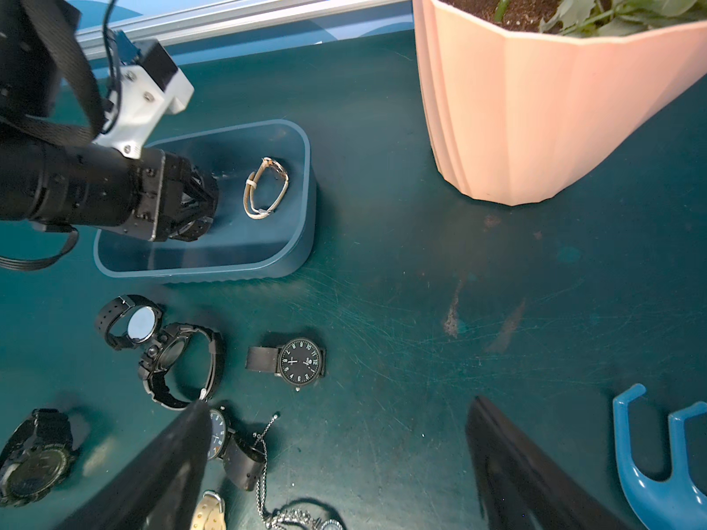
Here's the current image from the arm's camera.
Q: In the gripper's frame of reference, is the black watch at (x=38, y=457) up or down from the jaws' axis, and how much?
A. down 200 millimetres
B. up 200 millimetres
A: A
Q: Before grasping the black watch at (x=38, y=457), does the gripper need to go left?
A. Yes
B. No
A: A
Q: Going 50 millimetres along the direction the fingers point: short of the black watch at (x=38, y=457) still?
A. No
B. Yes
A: B
